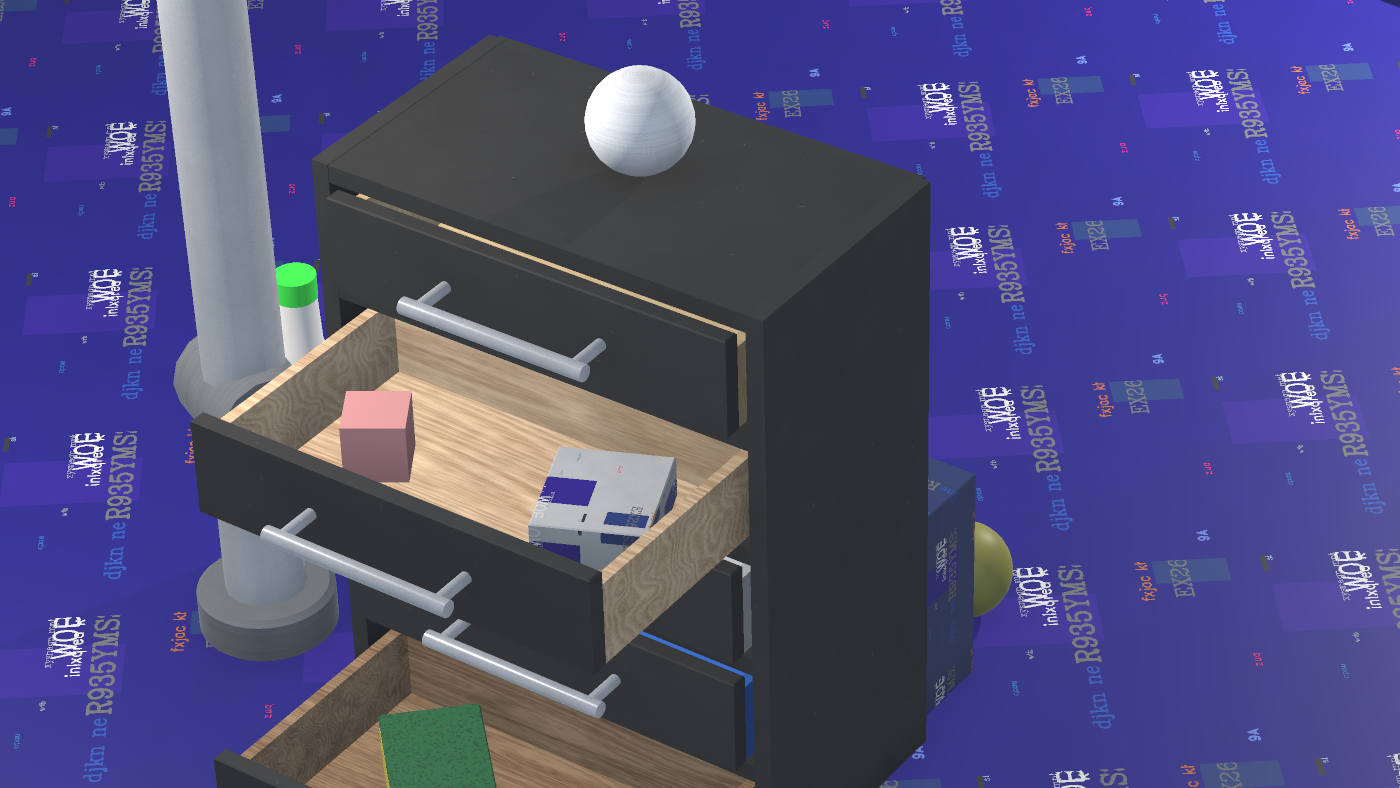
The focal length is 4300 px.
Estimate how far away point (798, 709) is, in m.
2.654
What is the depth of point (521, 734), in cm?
280.9
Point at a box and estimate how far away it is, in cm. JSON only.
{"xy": [601, 503], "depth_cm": 254.9}
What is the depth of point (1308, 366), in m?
3.175
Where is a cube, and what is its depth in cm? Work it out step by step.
Position in the image: (378, 435)
Endpoints: (377, 391), (377, 481)
Apparent size = 481 − 391 = 90 px
True size ≈ 5.5 cm
Distance = focal length × true size ÷ apparent size = 4300 × 5.5 ÷ 90 = 262.8 cm
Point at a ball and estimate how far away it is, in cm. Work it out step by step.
Position in the image: (640, 120)
Endpoints: (640, 65), (640, 176)
Apparent size = 176 − 65 = 111 px
True size ≈ 6.6 cm
Distance = focal length × true size ÷ apparent size = 4300 × 6.6 ÷ 111 = 255.7 cm
